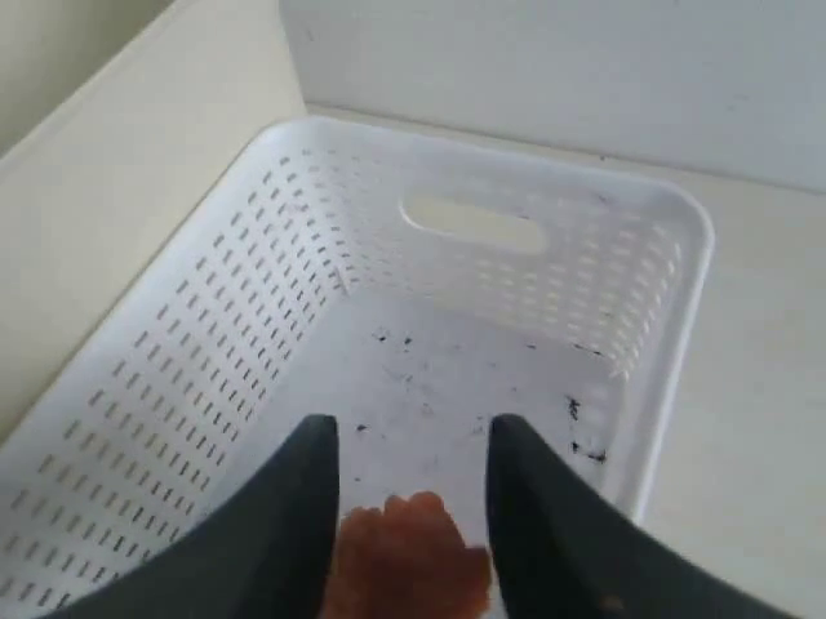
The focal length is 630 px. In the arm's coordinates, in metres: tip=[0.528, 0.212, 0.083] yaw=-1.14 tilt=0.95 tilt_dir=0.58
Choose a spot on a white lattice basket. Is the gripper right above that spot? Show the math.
White lattice basket: pixel (247, 271)
Spot straight below the gripper: (475, 562)
Gap right in the picture ~ -0.069 m
Gap up in the picture ~ 0.086 m
Picture right, in the arm's axes = (cos(yaw), sin(yaw)) = (cos(-1.14), sin(-1.14)) = (0.418, -0.909)
Picture up, in the arm's axes = (-sin(yaw), cos(yaw)) = (0.909, 0.418)
Move = gap right * picture right + gap up * picture up = -0.069 * (0.418, -0.909) + 0.086 * (0.909, 0.418) = (0.049, 0.099) m
Target = tip + move = (0.528, 0.212) + (0.049, 0.099) = (0.577, 0.311) m
Distance to move = sqrt(0.049**2 + 0.099**2) = 0.110 m
Lined up (within 0.02 m)? 0.110 >= 0.02, so no
